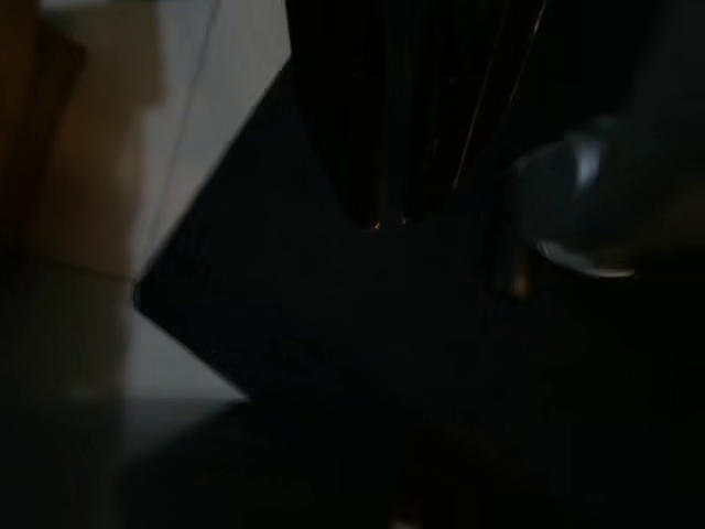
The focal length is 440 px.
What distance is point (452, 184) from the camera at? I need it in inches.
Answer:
About 3.5 in.
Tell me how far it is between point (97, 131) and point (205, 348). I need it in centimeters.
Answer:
About 49.0 cm.
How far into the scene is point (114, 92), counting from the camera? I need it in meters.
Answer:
About 0.829 m.
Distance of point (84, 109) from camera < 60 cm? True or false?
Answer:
False.
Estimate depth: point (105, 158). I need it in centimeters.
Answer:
About 82.7 cm.
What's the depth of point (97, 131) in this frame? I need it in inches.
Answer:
About 32.9 in.
